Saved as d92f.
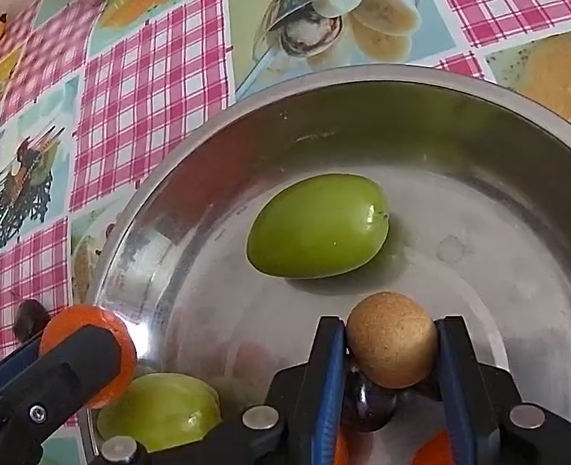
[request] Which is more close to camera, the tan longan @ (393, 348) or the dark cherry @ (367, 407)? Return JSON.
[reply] {"value": "tan longan"}
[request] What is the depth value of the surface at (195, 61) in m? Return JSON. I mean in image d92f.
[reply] {"value_m": 0.260}
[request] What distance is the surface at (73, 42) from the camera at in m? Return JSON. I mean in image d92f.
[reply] {"value_m": 0.339}
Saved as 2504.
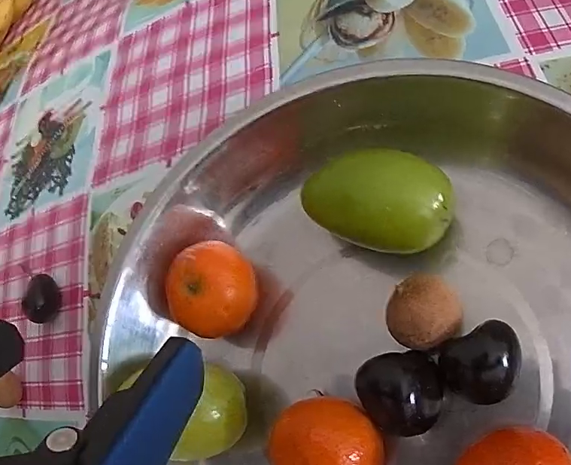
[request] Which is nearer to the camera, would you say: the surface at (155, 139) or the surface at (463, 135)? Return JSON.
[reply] {"value": "surface at (463, 135)"}
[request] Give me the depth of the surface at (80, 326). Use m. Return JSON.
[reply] {"value_m": 0.232}
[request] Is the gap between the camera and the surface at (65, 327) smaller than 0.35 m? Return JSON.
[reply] {"value": true}
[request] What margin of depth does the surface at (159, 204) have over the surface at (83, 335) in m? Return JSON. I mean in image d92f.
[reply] {"value_m": 0.065}
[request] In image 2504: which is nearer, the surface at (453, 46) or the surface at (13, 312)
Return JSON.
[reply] {"value": "surface at (453, 46)"}
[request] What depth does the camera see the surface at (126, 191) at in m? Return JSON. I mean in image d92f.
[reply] {"value_m": 0.250}
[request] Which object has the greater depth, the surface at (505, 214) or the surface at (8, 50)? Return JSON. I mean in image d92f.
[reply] {"value": "surface at (8, 50)"}
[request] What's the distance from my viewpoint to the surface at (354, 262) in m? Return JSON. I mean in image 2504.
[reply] {"value_m": 0.179}
